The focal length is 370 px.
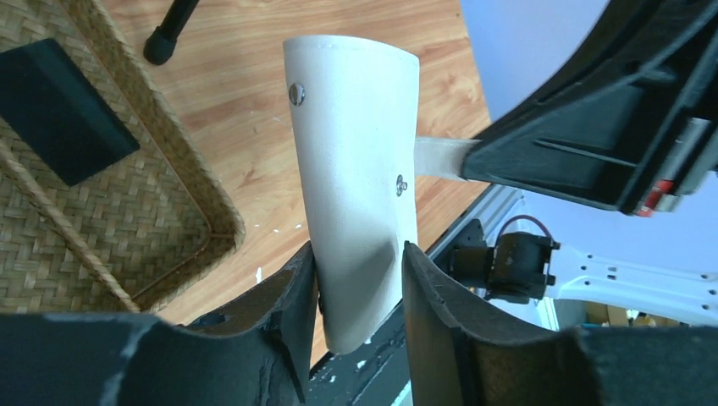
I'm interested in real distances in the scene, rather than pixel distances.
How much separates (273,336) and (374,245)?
0.066 meters

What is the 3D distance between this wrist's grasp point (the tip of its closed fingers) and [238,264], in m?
0.215

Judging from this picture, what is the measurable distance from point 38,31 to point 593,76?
1.079 ft

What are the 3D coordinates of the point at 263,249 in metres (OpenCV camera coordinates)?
(-0.097, 0.040, 0.347)

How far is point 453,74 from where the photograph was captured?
0.606m

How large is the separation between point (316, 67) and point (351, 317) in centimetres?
8.6

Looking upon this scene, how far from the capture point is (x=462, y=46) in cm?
63.2

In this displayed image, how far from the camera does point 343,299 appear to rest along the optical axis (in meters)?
0.130

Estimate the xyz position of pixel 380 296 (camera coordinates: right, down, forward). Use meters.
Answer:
(0.006, 0.034, 0.138)

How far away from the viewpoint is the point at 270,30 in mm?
362

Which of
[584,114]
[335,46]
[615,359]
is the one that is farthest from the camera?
[584,114]

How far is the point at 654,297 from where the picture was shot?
0.404 meters

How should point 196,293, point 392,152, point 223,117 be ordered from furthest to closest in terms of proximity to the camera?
point 223,117 → point 196,293 → point 392,152

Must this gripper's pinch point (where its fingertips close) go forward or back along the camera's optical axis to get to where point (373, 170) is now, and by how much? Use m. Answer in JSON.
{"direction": "back", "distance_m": 0.026}

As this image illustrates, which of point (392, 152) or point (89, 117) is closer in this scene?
point (392, 152)

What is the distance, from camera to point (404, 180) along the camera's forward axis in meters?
0.142

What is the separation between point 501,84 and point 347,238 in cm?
67.2

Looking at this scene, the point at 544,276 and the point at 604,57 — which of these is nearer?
the point at 604,57

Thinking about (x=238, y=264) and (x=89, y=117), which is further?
(x=238, y=264)

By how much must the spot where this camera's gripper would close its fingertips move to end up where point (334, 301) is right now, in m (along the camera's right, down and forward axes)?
(-0.010, 0.016, -0.019)

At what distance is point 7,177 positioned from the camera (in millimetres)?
221

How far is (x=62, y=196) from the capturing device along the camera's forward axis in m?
0.242

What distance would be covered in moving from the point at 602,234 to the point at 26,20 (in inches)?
33.94

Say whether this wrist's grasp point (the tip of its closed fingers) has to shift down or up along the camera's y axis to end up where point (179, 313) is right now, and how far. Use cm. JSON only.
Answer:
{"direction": "down", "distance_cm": 6.8}

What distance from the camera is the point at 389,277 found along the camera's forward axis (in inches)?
5.56

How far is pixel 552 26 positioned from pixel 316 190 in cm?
65.1

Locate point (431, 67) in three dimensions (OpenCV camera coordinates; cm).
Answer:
(10.1, -21.4, 56.0)
